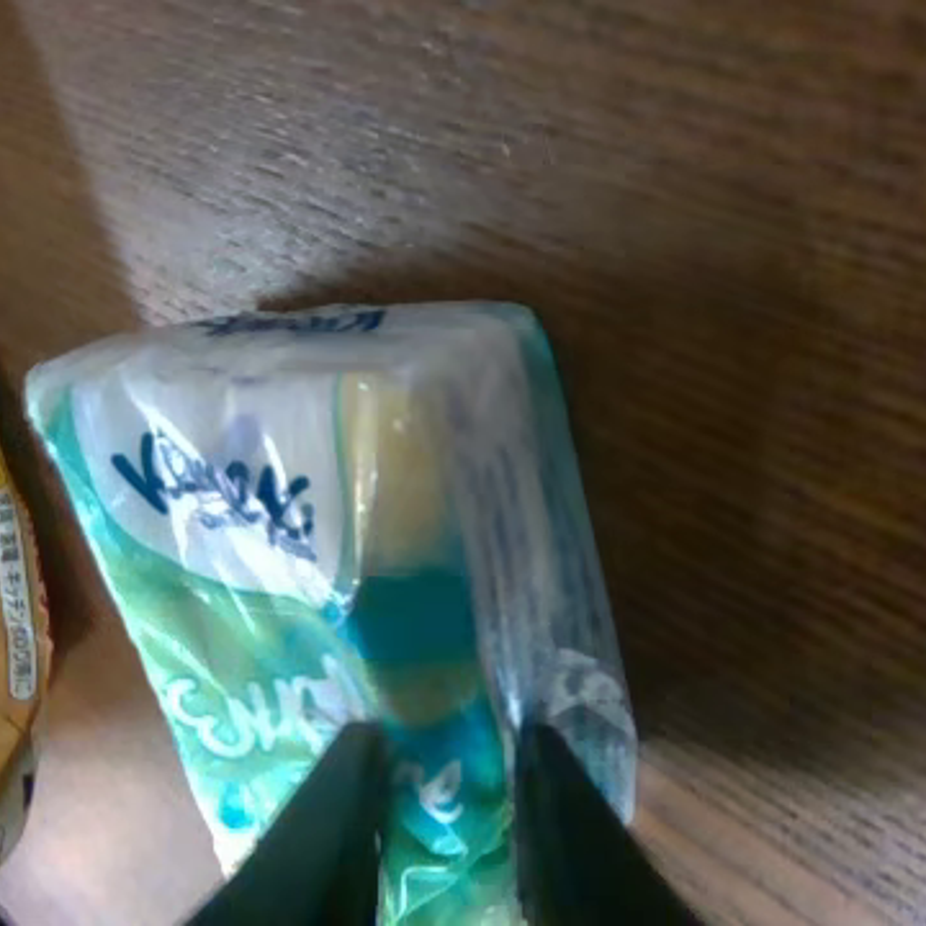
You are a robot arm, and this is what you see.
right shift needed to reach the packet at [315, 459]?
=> no
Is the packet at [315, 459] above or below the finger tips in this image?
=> above
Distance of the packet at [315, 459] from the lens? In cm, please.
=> 7.5 cm
